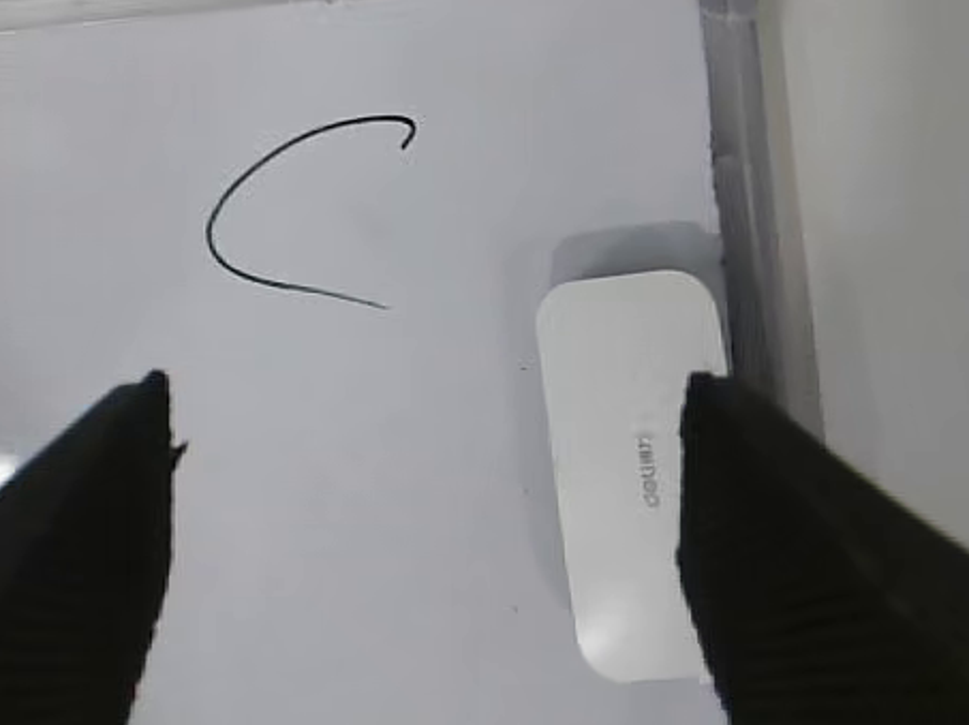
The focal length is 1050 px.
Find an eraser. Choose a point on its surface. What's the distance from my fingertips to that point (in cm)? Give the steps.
Where the fingertips would meet: at (420, 448), depth ≈ 12.1 cm
Eraser: at (636, 471), depth ≈ 34.2 cm
Ahead = object depth - fingertip depth = 34.2 - 12.1 = 22.1 cm
Right of the fingertips ≈ 6.8 cm
Down from the fingertips ≈ 5.4 cm
Distance = √(ahead² + right² + down²) = √(22.1² + 6.8² + 5.4²) = 23.7 cm
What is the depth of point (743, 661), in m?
0.103
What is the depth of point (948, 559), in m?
0.082
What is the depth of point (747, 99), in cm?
38.0
